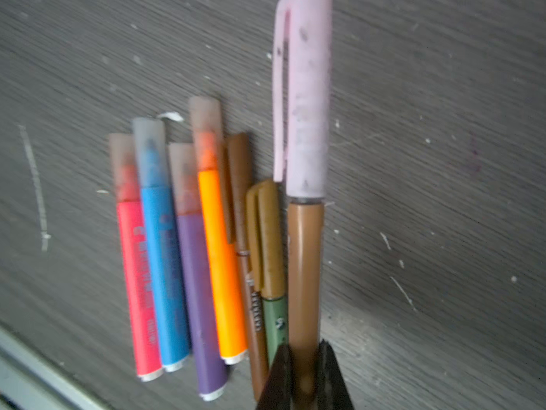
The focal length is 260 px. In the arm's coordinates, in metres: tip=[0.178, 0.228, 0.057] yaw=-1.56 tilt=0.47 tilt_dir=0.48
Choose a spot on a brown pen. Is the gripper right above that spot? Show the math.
Brown pen: at (305, 274)
Spot straight below the gripper: (323, 301)
Offset right in the image ≈ 0.003 m
Offset up in the image ≈ 0.032 m
Image right, in the arm's axes = (cos(yaw), sin(yaw)) = (cos(-1.56), sin(-1.56)) = (0.011, -1.000)
Image up, in the arm's axes = (-sin(yaw), cos(yaw)) = (1.000, 0.011)
Move = offset right × image right + offset up × image up = 0.003 × (0.011, -1.000) + 0.032 × (1.000, 0.011) = (0.032, -0.003) m
Target = tip + move = (0.178, 0.228) + (0.032, -0.003) = (0.210, 0.225) m
Length of the move = √(0.032² + (-0.003)²) = 0.032 m
Lined up (within 0.02 m)? 0.032 ≥ 0.02, so no
